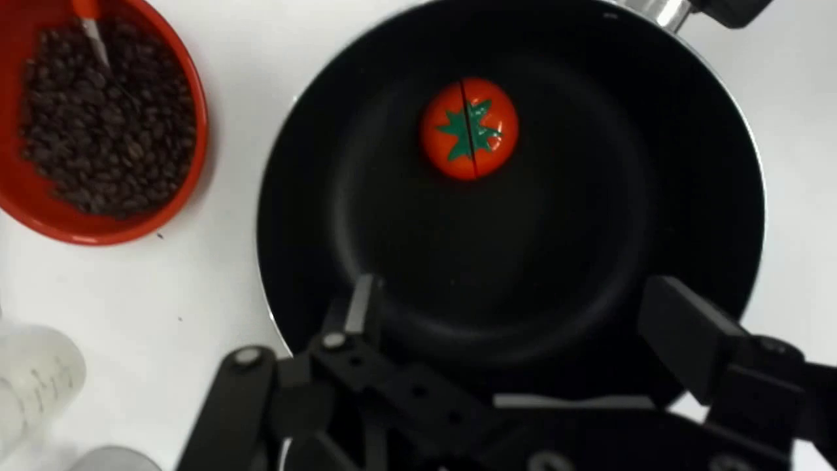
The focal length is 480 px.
Judging by eye, the black pot is 33.7 cm from the camera.
Taking depth into account, the black pot at <515, 254> and the toy tomato at <469, 123> are 10.1 cm apart.
The toy tomato is roughly 6.1 cm across.
The camera's distance to the toy tomato comes out to 29.1 cm.
